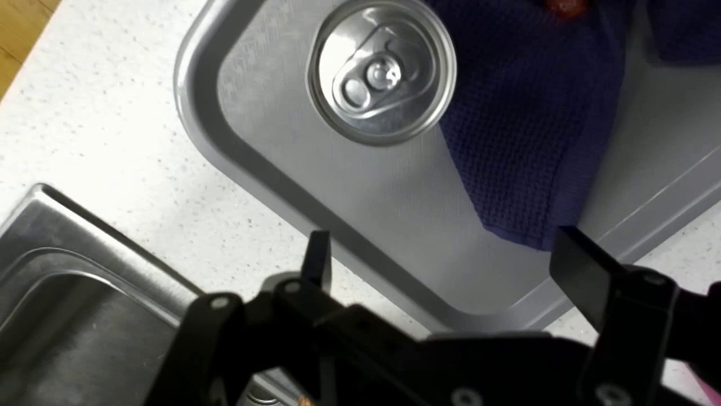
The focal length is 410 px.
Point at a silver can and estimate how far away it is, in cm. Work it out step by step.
Location: (381, 65)
Endpoints: (308, 72), (455, 72)
Apparent size = 455 - 308 = 147 px
True size: about 5.3 cm
Depth = focal length * true size / apparent size = 410 * 5.3 / 147 = 14.8 cm
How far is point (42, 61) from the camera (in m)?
0.25
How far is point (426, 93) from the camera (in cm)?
15.0
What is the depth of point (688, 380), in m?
0.34
